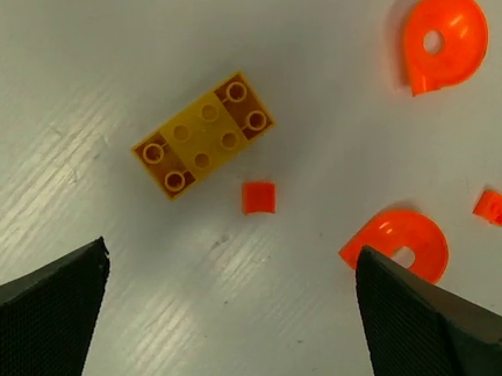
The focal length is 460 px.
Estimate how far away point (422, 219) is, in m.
0.249
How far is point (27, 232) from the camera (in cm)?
22.6
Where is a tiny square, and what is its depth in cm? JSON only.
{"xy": [257, 199], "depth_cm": 23.9}
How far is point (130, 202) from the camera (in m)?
0.232
